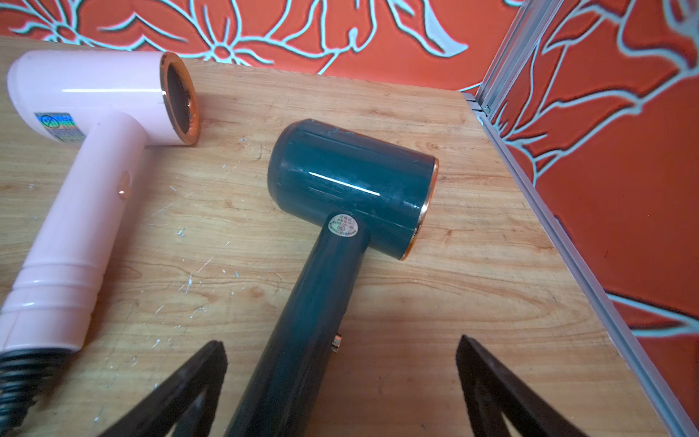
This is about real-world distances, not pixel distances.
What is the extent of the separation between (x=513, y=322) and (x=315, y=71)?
1.395ft

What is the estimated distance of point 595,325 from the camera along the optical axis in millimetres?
187

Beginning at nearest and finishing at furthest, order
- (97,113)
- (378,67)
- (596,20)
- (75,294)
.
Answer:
(75,294) → (97,113) → (596,20) → (378,67)

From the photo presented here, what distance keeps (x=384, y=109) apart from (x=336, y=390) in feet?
1.051

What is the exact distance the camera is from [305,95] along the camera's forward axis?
1.132 ft

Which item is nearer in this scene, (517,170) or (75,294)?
(75,294)

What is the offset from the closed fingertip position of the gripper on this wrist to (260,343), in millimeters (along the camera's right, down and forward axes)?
(-51, 25, 58)

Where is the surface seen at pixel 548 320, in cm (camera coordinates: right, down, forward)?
(15.6, 7.6, 18.5)

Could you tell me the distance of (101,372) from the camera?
13.6 cm

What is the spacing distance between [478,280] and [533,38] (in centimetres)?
36.9

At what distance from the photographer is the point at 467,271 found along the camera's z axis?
0.202 metres

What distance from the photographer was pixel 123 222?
193 millimetres

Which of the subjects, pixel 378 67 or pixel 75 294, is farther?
pixel 378 67

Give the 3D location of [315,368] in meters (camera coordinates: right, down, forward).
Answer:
(-0.011, 0.063, 0.106)

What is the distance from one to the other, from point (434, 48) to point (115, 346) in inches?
19.64

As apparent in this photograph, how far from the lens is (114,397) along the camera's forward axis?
130 millimetres

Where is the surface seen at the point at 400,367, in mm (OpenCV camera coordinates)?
(37, 91, 154)

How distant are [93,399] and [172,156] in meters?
0.188

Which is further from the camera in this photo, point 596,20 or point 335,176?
point 596,20

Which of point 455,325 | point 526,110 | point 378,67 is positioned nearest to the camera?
point 455,325

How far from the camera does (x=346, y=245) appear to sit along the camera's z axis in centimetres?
14.2

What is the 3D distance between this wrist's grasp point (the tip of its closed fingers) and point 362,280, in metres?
0.092

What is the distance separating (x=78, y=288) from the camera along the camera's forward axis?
0.136 m

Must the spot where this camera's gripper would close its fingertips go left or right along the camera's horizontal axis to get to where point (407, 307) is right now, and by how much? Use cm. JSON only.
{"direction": "right", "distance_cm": 4.7}

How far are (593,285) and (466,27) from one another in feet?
1.203

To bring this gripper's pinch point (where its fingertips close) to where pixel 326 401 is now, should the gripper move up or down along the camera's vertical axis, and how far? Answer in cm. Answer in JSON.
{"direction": "down", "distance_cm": 5.0}

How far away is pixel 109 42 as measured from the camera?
38.8 centimetres
